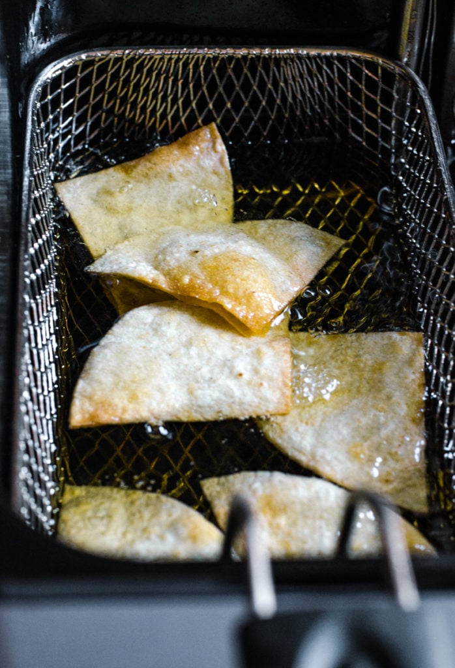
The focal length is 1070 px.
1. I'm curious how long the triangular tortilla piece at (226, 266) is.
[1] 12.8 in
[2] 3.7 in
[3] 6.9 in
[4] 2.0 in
2
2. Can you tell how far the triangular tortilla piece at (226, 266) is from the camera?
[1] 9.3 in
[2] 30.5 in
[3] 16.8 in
3
